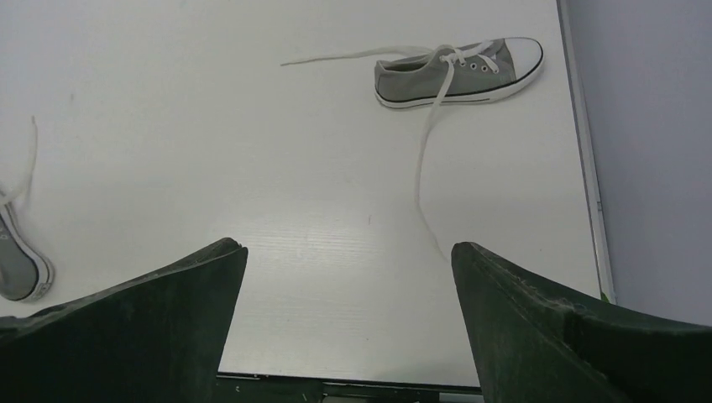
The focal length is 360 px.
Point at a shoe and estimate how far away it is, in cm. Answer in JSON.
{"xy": [500, 63], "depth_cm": 52.4}
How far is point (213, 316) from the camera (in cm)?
11.9
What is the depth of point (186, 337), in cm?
10.0
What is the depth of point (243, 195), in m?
0.551
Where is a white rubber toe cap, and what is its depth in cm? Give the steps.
Pixel: (525, 48)
Opposite edges: (521, 38), (531, 71)
Span in pixels = sqrt((531 - 521)**2 + (71 - 38)**2) = 34 px
Actual span ~ 5.4 cm
Depth = focal length * actual span / span in pixels = 360 * 5.4 / 34 = 57.2 cm
